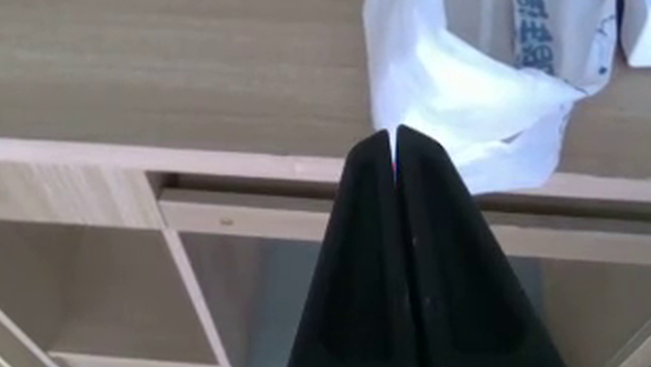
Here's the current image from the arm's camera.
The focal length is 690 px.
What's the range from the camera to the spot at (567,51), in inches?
Roughly 19.7 in.
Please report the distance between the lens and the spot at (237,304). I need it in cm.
Roughly 101.5 cm.
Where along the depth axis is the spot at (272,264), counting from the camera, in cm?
Roughly 127.4 cm.
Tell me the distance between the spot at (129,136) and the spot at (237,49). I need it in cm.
Roughly 11.3 cm.
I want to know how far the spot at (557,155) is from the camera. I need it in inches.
Roughly 18.9 in.
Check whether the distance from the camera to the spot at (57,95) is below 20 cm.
Nope.
